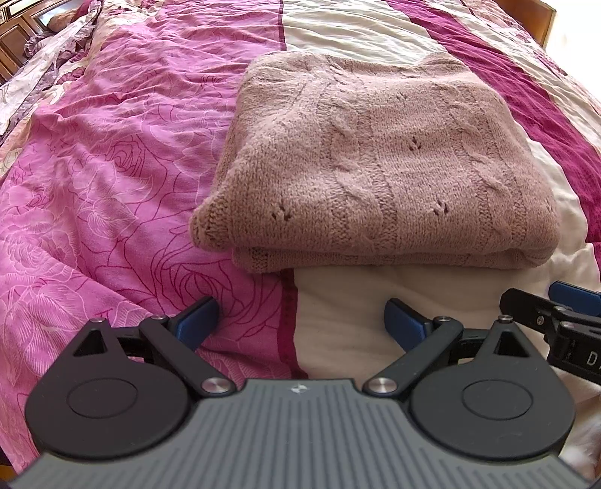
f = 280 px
the surface at column 99, row 175 minus the surface at column 340, row 122 depth - 3.4 centimetres
measured distance the surface at column 131, row 31 to the surface at column 99, row 175 - 54.1 centimetres
camera depth of the surface at column 490, row 189 - 12.2 centimetres
the surface at column 131, row 31/the surface at column 307, row 290 farther from lens - The surface at column 131, row 31
